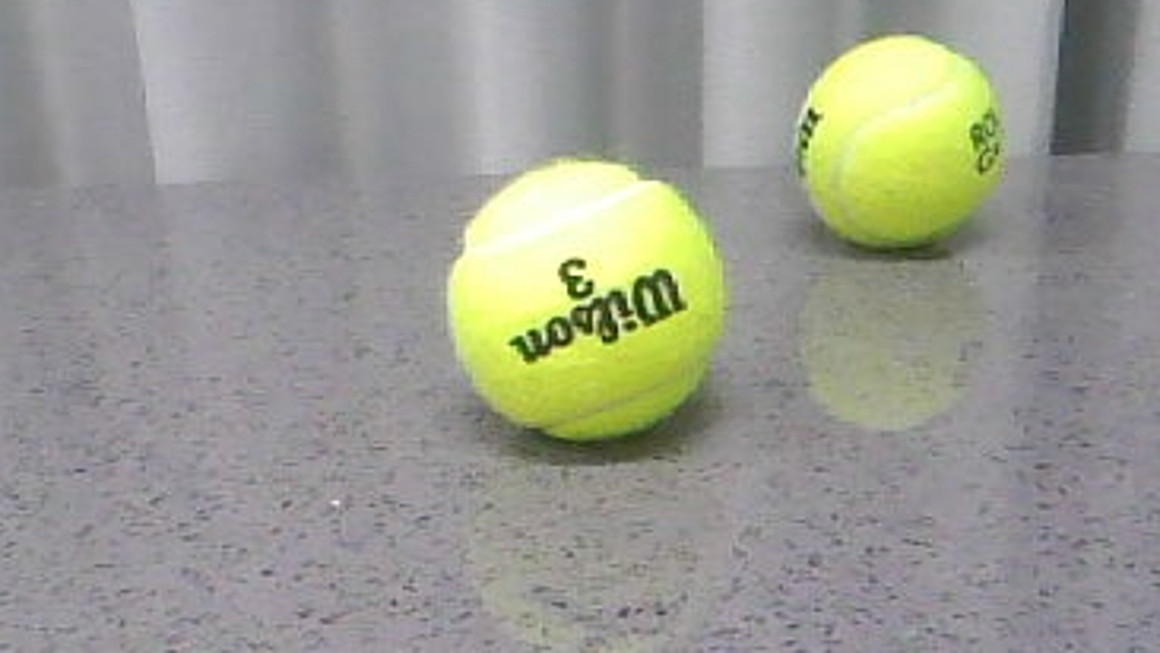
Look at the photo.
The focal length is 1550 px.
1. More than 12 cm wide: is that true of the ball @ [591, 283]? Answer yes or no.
No
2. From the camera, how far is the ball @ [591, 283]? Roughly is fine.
About 0.35 m
